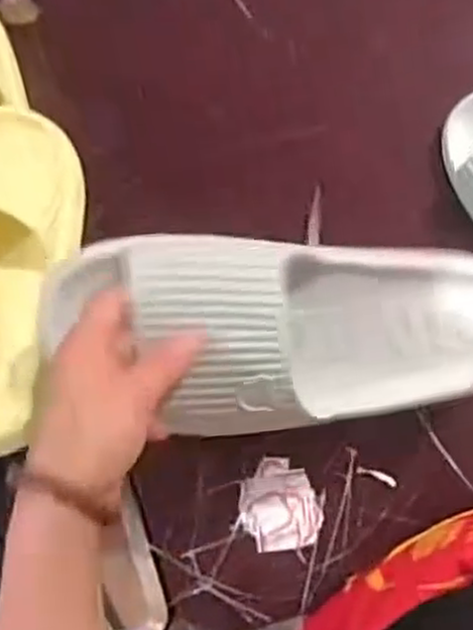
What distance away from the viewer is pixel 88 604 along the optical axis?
0.363 meters

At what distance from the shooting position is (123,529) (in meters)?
0.543

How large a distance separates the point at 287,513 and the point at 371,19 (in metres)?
0.377

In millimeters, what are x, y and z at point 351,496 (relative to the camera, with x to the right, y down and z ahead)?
(81, 129, 522)

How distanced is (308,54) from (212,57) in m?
0.073

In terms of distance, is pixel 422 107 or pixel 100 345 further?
pixel 422 107

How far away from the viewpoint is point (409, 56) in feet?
1.974

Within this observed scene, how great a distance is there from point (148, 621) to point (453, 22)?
19.72 inches

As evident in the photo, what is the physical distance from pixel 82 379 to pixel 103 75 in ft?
1.104

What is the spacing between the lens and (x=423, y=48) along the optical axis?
1.970 feet

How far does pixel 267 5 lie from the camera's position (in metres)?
0.616

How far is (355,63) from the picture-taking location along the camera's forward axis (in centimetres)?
60.6

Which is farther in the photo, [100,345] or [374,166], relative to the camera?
[374,166]

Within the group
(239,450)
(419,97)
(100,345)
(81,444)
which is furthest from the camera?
(419,97)

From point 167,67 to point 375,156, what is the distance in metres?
0.173

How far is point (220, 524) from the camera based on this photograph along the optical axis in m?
0.534

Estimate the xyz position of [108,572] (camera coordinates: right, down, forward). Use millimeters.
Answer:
(-89, 181, 530)

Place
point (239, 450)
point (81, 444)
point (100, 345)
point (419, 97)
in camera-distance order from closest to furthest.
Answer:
point (81, 444) → point (100, 345) → point (239, 450) → point (419, 97)

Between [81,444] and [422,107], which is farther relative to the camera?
[422,107]

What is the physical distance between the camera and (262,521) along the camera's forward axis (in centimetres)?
52.9

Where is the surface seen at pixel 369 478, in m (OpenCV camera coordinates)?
(0.094, 0.116, 0.521)

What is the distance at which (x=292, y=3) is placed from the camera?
611 mm

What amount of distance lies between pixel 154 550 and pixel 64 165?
0.903 feet
